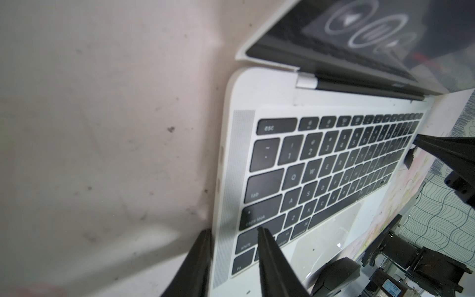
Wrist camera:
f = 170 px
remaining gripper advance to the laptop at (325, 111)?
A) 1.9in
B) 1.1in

B) 1.1in

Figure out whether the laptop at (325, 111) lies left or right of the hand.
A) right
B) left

A) right

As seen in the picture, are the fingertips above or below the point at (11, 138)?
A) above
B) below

B) below

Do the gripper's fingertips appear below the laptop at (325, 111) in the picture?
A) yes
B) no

A) yes

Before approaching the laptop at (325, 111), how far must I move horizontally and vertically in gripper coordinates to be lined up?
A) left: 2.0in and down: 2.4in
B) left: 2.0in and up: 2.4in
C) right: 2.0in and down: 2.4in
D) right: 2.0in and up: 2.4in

D) right: 2.0in and up: 2.4in

